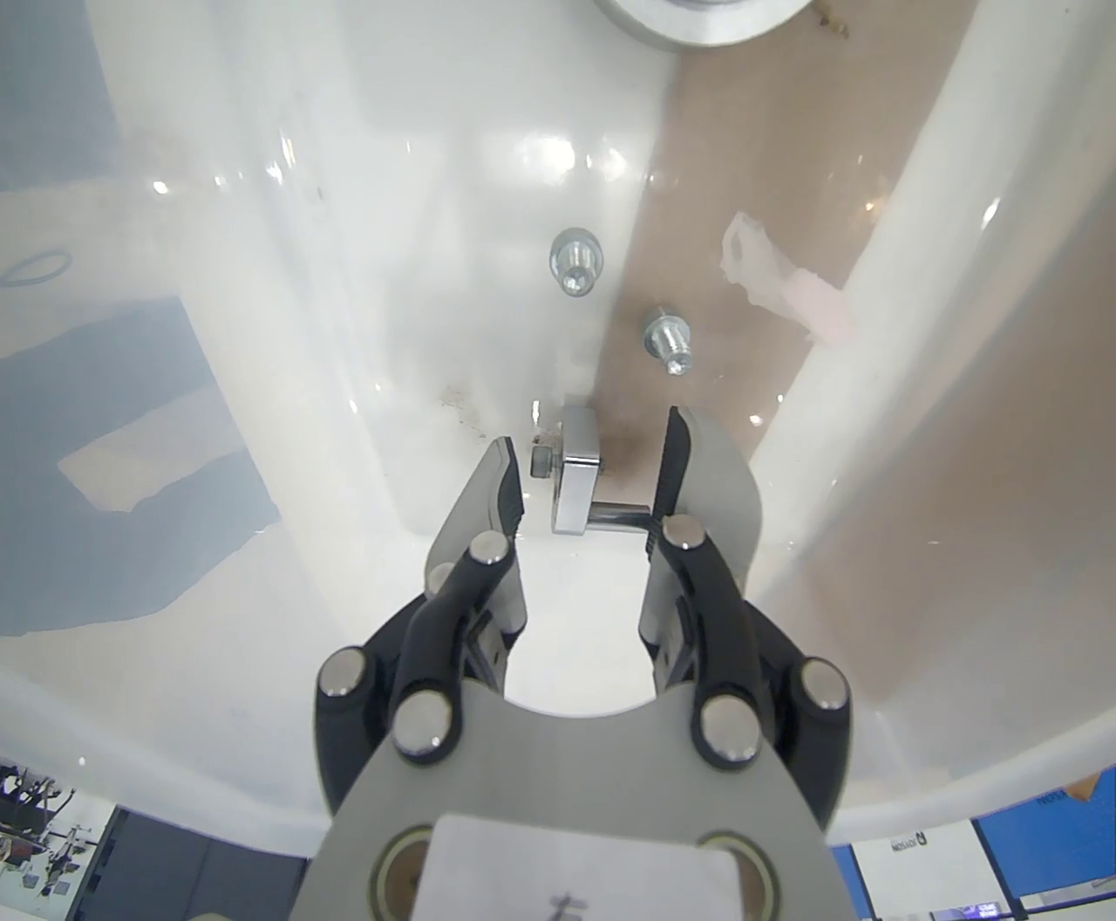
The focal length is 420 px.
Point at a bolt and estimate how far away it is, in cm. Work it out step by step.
Pixel: (664, 330)
Opposite edges: (647, 317), (693, 364)
Apparent size = √((693 − 647)² + (364 − 317)²) = 66 px
Physical size ≈ 1.8 cm
Depth = focal length × physical size / apparent size = 420 × 1.8 / 66 = 11.5 cm
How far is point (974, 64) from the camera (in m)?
0.08
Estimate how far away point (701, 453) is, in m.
0.10
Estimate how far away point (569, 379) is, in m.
0.13
